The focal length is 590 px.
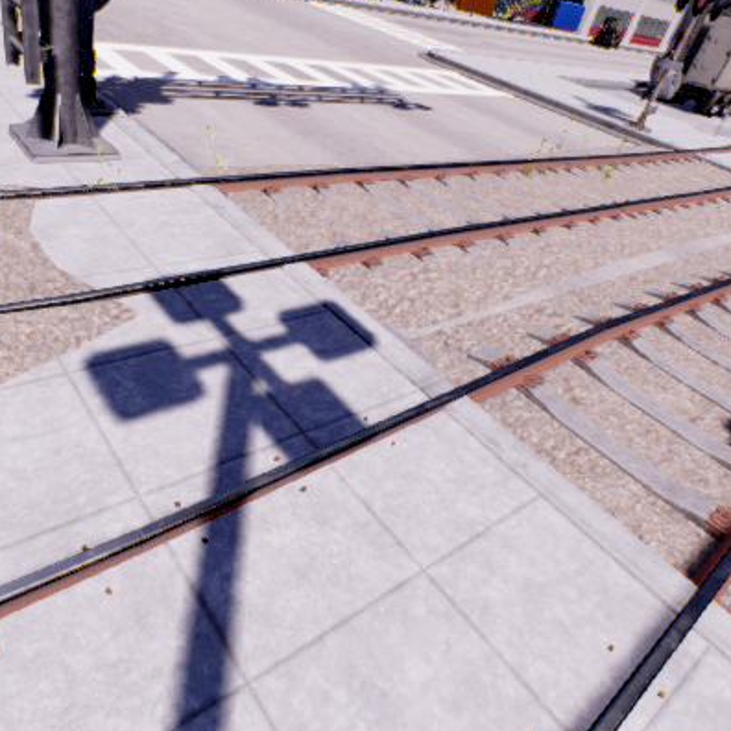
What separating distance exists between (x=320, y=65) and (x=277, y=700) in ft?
57.6

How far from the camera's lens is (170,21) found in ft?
56.7

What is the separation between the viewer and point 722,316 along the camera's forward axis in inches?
337

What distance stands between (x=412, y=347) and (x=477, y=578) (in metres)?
2.68

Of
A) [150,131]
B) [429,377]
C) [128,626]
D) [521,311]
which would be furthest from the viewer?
[150,131]

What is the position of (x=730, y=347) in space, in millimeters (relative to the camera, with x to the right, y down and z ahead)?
(4441, -239, 7811)

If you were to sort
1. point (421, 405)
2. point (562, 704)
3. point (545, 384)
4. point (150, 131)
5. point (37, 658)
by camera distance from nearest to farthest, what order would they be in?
1. point (37, 658)
2. point (562, 704)
3. point (421, 405)
4. point (545, 384)
5. point (150, 131)

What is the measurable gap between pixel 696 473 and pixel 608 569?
1.93 metres

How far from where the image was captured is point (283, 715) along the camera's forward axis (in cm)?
279

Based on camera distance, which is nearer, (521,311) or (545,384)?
(545,384)

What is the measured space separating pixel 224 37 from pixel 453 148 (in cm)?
909

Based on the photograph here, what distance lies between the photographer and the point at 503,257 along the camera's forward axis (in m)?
8.32

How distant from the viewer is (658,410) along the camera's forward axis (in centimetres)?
609

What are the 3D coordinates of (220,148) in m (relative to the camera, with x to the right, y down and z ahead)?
(-2.41, -3.57, 9.36)

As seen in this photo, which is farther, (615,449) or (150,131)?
(150,131)

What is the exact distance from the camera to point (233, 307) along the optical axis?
210 inches

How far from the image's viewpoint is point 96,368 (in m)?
4.22

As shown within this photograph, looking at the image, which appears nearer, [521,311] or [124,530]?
[124,530]

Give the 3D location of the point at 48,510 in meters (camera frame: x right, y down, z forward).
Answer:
(-1.81, 0.82, 3.23)

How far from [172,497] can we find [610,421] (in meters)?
4.10

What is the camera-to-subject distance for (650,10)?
194ft

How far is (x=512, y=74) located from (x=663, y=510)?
21516mm

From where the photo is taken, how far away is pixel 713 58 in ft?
88.2
